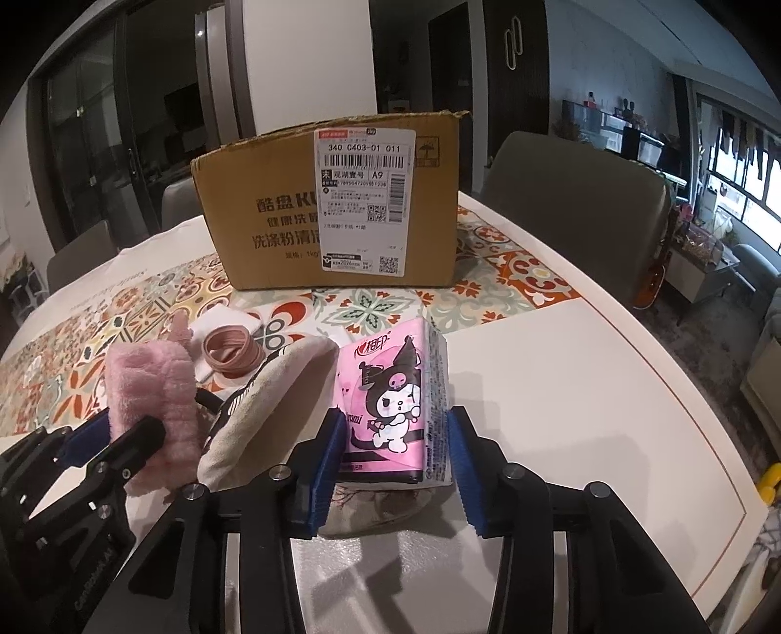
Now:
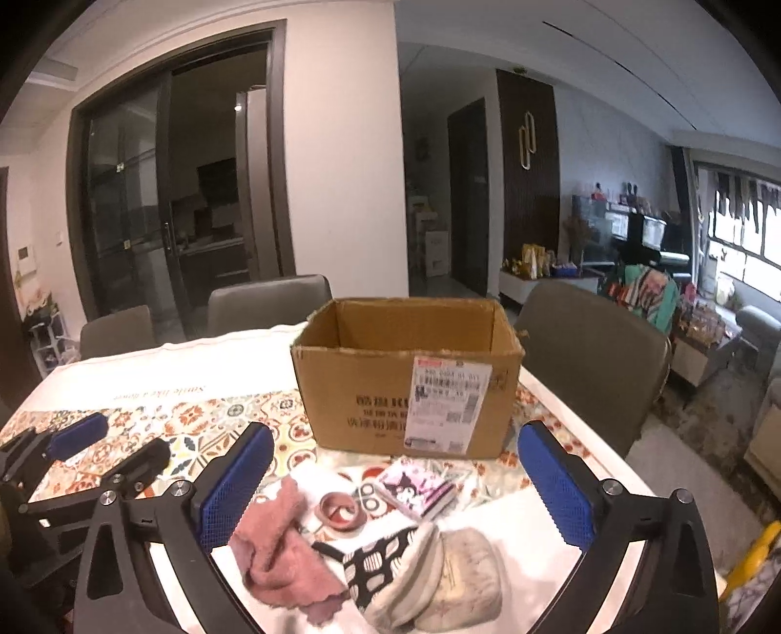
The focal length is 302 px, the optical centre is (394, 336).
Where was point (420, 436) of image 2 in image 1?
[339, 249]
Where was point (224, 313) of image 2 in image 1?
[176, 207]
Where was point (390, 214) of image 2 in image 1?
[360, 104]
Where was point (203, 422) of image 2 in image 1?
[135, 299]
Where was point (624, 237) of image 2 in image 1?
[617, 151]
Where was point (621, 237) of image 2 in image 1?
[615, 151]
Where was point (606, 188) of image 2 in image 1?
[600, 99]
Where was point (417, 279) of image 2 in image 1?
hidden
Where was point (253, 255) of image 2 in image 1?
hidden
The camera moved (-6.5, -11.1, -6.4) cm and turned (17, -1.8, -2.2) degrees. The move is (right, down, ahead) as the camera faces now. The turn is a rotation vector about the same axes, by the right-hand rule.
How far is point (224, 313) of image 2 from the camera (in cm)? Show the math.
Same point in image 1: (176, 207)
Lens distortion: too large to triangulate
Depth ≈ 72.9 cm
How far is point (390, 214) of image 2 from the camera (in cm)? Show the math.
Same point in image 1: (360, 104)
Lens distortion: too large to triangulate
Depth ≈ 144.8 cm
